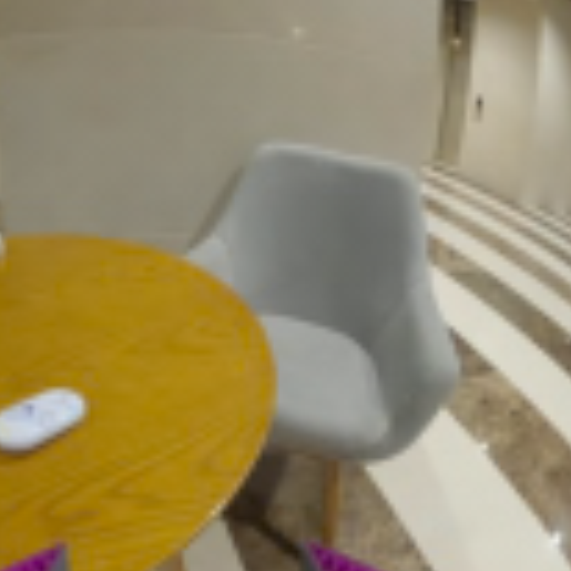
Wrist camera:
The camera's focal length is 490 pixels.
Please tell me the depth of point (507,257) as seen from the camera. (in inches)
Maybe 155 inches.
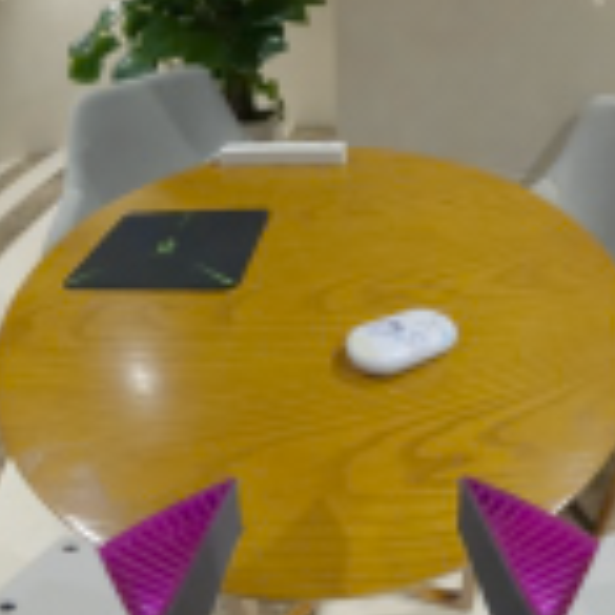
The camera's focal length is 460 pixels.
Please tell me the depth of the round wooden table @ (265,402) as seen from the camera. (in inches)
Maybe 15 inches.
